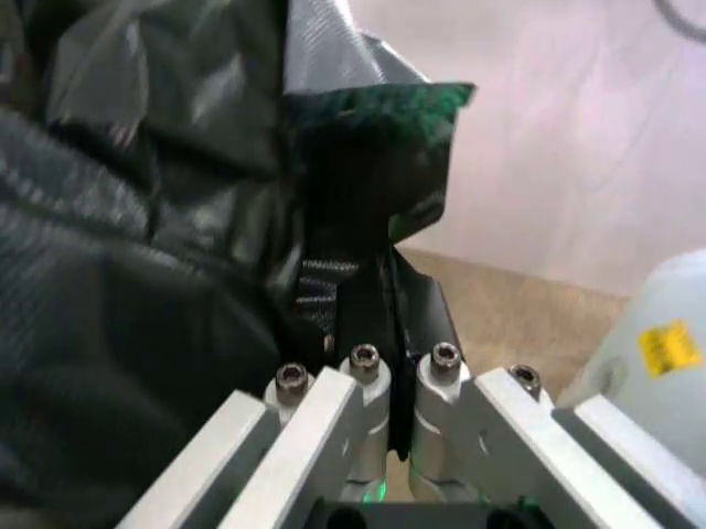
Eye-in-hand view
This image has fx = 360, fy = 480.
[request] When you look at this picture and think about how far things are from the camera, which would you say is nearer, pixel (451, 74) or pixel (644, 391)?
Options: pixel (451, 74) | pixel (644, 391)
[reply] pixel (644, 391)
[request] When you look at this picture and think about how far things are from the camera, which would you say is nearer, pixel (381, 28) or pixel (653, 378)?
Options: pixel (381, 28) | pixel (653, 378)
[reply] pixel (653, 378)
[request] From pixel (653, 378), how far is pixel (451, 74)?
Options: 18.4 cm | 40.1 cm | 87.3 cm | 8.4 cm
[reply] 40.1 cm
